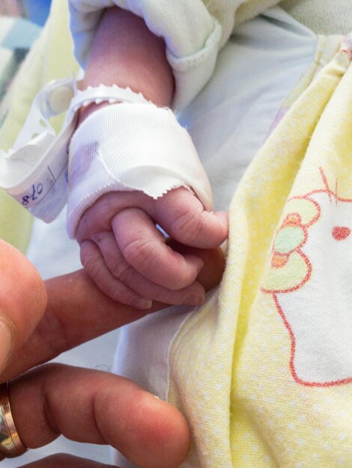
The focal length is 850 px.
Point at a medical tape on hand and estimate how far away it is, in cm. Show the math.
Location: (132, 157)
Edges: (69, 166), (195, 148)
Size in the image = √((195 − 69)² + (166 − 148)²) = 127 px
Actual size ≈ 3.5 cm
Distance from the camera = focal length × actual size ÷ size in the image = 850 × 3.5 ÷ 127 = 23.4 cm
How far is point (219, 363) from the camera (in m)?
0.209
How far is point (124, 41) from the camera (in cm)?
27.3
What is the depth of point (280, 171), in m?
0.243
